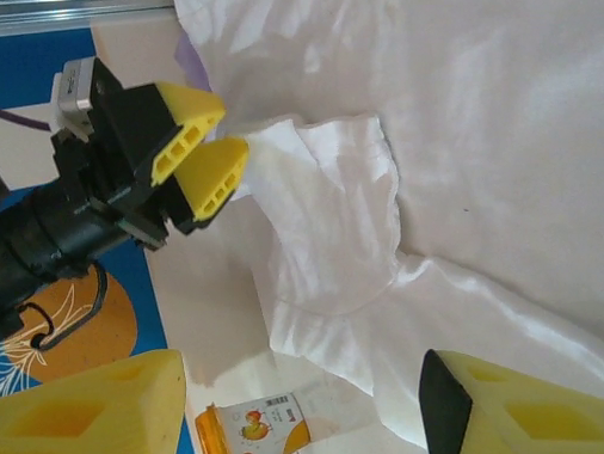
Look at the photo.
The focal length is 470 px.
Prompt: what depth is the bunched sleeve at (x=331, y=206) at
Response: About 0.319 metres.

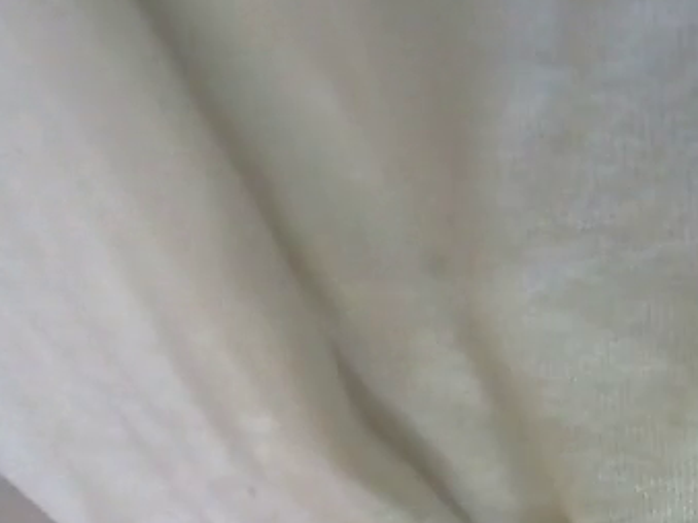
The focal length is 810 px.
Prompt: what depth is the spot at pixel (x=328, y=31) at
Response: About 0.069 metres.

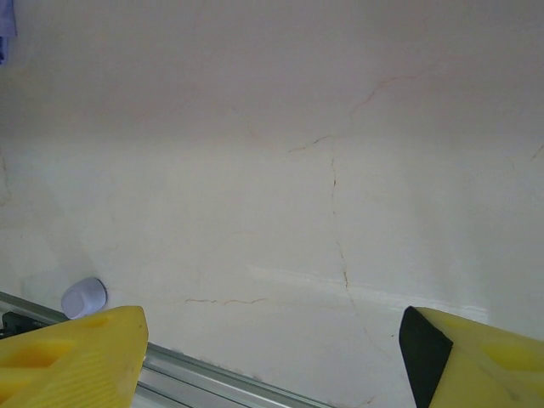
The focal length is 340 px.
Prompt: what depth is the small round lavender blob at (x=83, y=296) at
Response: About 0.382 metres.

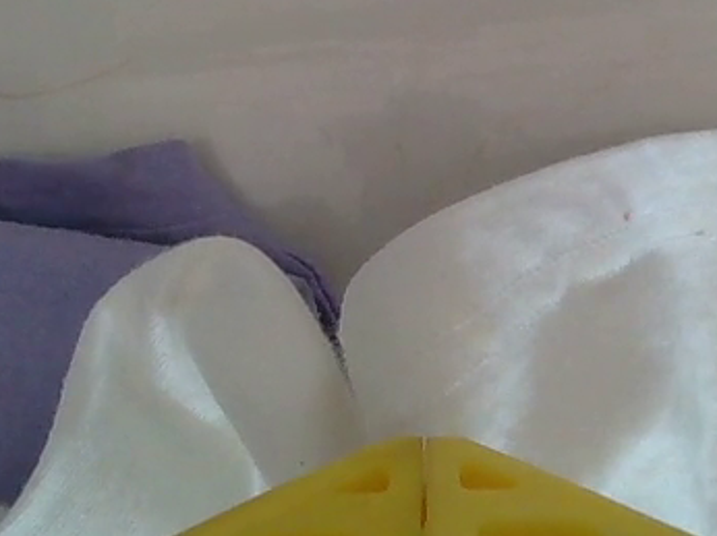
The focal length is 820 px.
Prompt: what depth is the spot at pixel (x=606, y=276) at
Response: About 0.155 metres.

